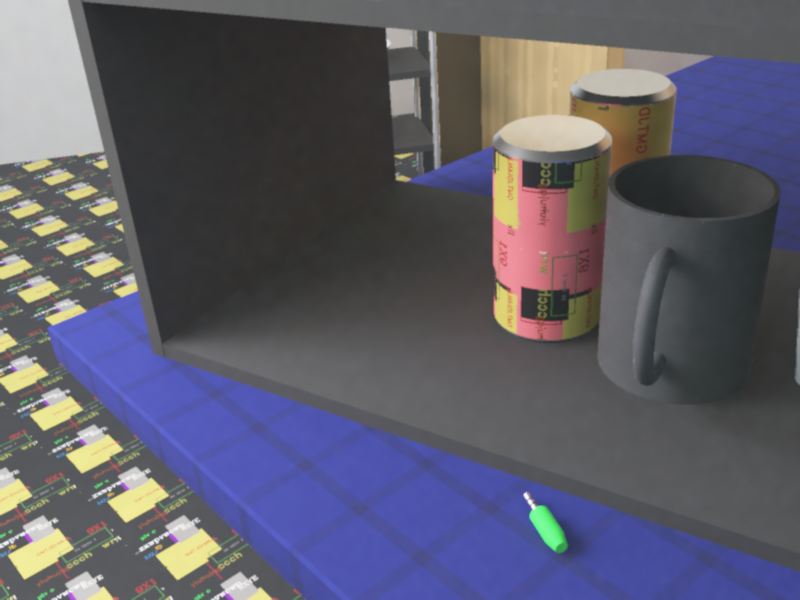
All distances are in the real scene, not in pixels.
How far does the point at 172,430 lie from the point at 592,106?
0.318 meters

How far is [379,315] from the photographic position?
1.881 ft

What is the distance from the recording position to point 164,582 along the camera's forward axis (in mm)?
1275

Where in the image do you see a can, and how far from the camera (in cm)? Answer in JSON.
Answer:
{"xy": [549, 225], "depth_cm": 49.0}

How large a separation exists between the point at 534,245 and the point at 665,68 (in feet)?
9.278

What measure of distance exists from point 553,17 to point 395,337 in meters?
0.262

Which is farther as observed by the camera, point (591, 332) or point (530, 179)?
point (591, 332)

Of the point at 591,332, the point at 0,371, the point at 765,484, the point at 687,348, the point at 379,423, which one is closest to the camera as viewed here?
the point at 765,484

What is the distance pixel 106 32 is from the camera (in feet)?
1.544

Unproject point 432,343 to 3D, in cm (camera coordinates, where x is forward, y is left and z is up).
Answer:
(54.1, -2.0, -2.7)

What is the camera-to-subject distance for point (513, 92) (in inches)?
86.47

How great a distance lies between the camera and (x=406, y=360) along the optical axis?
1.730 feet

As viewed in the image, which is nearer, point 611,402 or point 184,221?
point 611,402

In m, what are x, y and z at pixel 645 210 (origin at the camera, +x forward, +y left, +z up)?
(0.434, -0.120, 0.044)

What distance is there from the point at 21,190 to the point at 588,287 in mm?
2429

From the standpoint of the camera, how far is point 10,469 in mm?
1512

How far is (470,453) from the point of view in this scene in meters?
0.460

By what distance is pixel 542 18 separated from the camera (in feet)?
1.085
